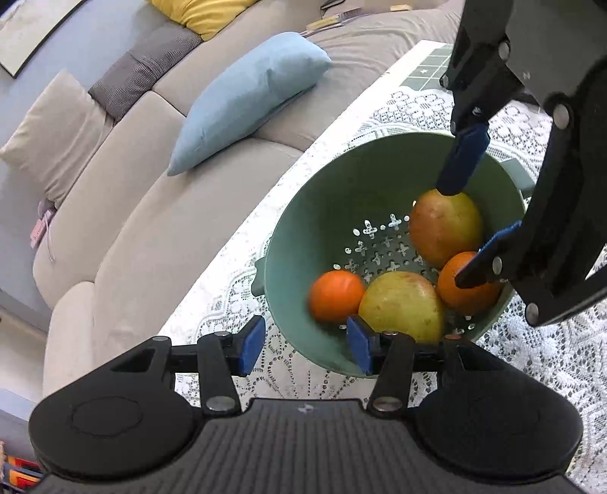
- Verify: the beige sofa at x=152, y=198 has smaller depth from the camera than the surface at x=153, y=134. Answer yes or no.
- Yes.
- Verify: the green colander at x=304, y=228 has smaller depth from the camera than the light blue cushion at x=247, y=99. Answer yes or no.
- Yes.
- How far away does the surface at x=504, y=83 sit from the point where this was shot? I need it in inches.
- 2.9 inches.
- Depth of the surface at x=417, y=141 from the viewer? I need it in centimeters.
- That's 21.3 centimeters.
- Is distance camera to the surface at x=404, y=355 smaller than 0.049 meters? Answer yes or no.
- No.
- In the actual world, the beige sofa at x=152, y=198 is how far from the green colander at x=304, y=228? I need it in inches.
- Best guess: 26.8 inches.
